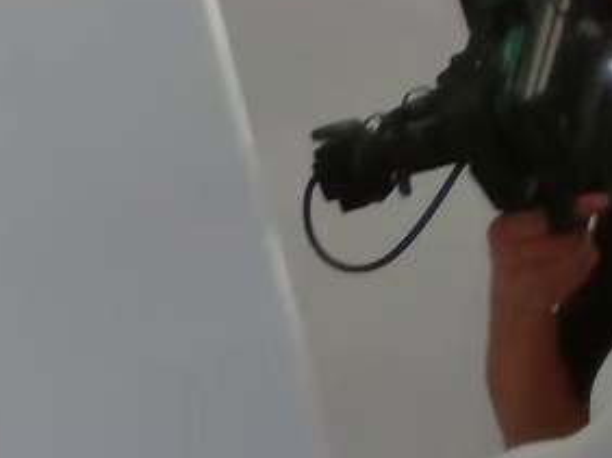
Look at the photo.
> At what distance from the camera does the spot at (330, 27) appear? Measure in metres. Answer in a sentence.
The z-distance from the camera to the spot at (330, 27) is 2.027 meters.
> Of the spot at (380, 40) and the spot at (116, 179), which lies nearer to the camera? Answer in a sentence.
Comparing the spot at (380, 40) with the spot at (116, 179), the nearer to the camera is the spot at (116, 179).
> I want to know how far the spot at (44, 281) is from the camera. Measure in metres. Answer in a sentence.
The picture puts the spot at (44, 281) at a depth of 0.808 meters.
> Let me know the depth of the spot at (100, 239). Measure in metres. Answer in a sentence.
The range from the camera to the spot at (100, 239) is 0.814 meters.
